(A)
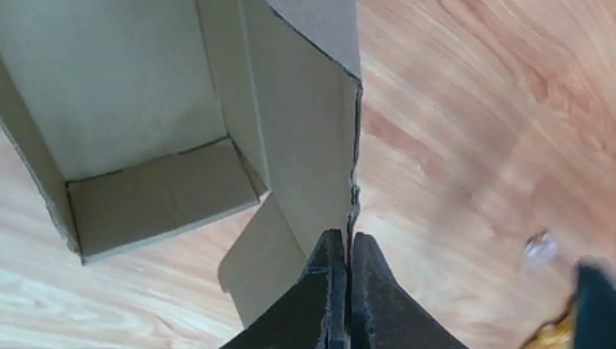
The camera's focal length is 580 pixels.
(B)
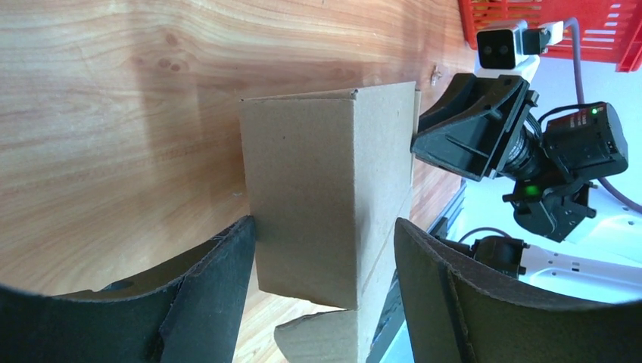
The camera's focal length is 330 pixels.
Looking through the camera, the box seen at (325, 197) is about 12.9 centimeters away.
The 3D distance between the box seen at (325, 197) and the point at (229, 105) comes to 8.2 centimeters.
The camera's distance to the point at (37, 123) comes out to 10.8 centimeters.
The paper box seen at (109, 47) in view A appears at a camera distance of 26.2 centimeters.
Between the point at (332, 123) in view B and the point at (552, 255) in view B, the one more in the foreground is the point at (332, 123) in view B.
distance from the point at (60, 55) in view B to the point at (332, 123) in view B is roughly 9.6 centimeters
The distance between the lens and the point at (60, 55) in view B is 11.0 centimeters.
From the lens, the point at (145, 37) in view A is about 26.5 centimeters away.
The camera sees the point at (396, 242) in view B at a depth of 14.5 centimeters.
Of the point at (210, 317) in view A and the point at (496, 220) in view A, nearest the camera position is the point at (210, 317) in view A.
